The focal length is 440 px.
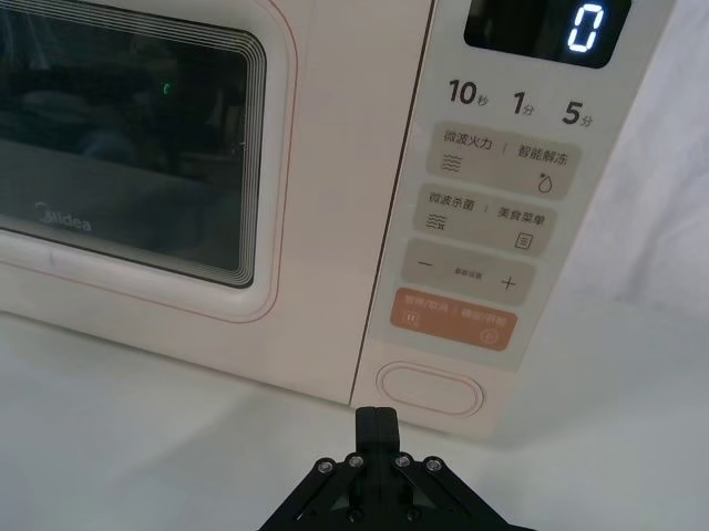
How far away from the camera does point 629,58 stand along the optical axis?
152 mm

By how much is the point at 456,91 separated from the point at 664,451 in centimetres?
27.0

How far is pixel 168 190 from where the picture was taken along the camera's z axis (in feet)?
0.717

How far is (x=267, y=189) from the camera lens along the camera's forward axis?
0.204 meters

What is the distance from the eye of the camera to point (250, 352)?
249 mm

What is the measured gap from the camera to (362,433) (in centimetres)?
15.2

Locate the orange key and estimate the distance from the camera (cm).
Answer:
(454, 319), 21.1 cm

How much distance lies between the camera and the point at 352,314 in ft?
0.731

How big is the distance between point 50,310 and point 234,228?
144 mm

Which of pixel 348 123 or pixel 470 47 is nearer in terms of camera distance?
pixel 470 47

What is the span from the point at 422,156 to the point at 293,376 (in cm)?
14.4

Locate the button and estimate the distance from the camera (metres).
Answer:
(431, 389), 0.233 metres

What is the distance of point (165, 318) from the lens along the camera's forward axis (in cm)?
25.0

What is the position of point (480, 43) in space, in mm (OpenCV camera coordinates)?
(46, -82, 158)

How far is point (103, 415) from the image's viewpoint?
0.766 ft

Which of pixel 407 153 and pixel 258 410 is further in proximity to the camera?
pixel 258 410

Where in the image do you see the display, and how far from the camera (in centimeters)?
(545, 29), 15.2 centimeters

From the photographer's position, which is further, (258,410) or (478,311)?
(258,410)

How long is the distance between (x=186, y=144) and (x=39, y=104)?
0.254ft

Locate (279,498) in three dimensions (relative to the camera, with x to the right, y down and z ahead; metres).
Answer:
(-0.036, 0.111, 0.209)
